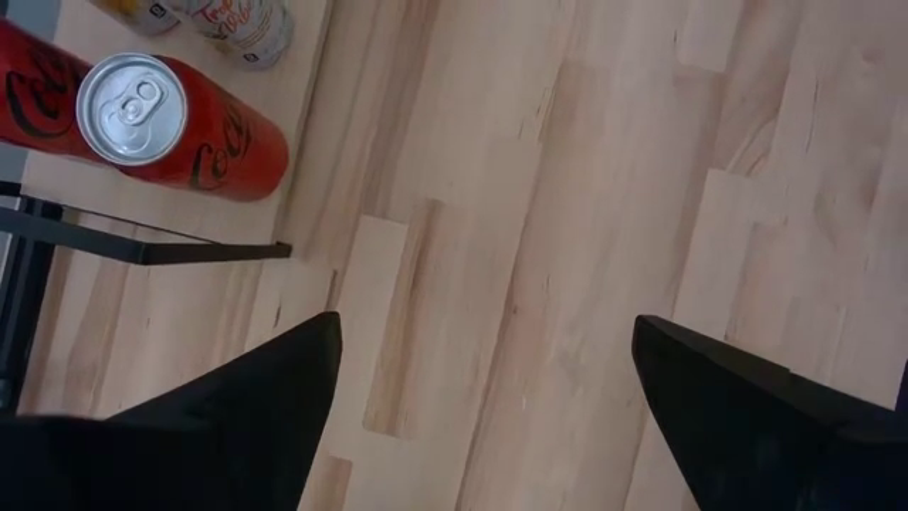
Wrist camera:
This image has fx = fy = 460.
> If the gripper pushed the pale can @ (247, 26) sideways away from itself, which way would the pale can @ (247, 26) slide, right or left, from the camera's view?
Left
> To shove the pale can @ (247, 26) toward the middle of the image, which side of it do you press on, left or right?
Left
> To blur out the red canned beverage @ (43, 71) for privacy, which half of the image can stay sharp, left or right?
Right
